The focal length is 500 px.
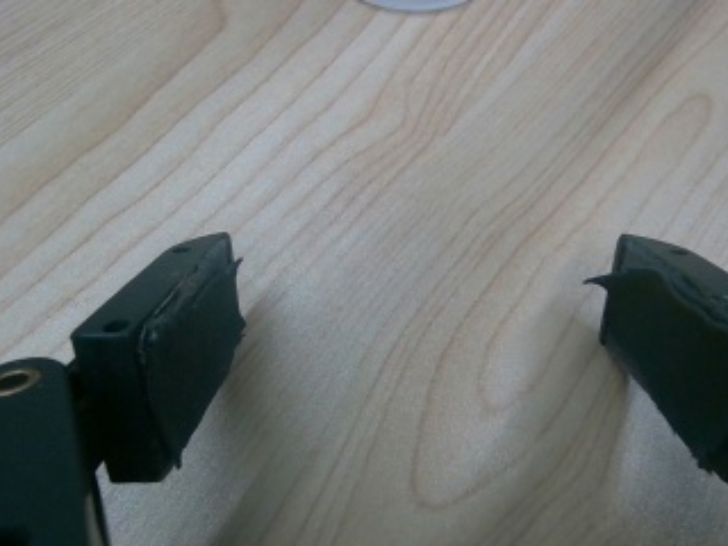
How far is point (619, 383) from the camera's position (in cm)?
9.7

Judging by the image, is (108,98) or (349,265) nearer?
(349,265)

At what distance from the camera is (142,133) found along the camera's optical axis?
5.04 inches

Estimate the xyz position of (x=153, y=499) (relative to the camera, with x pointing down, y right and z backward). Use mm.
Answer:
(41, -38, -91)

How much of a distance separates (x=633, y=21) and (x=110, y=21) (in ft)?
0.50

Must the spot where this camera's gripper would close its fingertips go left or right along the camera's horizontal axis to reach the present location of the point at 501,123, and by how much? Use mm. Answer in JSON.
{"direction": "right", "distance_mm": 21}

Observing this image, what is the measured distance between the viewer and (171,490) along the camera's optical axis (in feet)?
0.30

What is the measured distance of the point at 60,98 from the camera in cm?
13.4

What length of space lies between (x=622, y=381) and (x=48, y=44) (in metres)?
0.17

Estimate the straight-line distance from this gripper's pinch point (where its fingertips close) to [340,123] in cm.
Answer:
4.8

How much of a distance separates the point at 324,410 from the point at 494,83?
0.10 m

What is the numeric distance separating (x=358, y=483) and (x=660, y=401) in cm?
5.3

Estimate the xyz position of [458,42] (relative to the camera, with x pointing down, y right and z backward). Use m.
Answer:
(-0.065, 0.027, -0.138)

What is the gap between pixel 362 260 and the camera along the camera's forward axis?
0.361 ft

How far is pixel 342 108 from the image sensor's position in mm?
129

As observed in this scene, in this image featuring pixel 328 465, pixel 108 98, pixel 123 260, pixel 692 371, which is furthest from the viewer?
pixel 108 98

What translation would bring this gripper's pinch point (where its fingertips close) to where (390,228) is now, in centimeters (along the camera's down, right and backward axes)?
(-1.2, -0.9, -0.2)

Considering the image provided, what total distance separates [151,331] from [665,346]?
73mm

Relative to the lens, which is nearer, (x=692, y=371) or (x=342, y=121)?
(x=692, y=371)

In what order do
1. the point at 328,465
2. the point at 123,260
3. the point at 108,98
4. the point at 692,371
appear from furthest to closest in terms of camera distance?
the point at 108,98 > the point at 123,260 > the point at 328,465 > the point at 692,371

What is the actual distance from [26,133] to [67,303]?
2.06 inches

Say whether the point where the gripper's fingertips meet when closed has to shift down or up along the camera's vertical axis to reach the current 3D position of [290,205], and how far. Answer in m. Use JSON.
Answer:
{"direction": "up", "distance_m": 0.018}

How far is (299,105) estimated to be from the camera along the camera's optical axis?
0.13 m

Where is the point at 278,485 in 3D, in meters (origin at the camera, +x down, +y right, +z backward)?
(0.039, -0.016, -0.091)

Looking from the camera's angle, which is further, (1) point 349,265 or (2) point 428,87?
(2) point 428,87

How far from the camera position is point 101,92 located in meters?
0.13

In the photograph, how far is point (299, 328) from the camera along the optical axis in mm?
104
